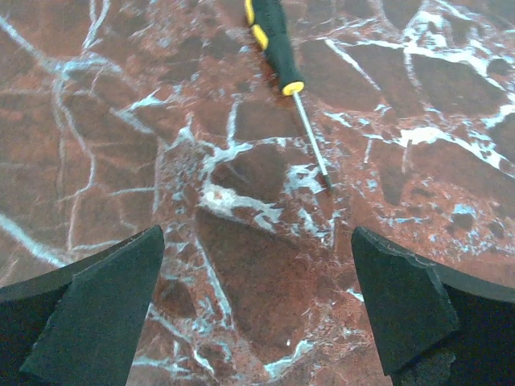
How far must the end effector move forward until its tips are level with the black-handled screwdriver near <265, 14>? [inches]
About 6.1 in
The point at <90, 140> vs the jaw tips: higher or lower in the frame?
Higher
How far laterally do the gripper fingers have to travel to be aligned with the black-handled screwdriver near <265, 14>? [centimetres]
1.1 cm to the right
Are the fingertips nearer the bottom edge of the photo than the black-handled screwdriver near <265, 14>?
Yes
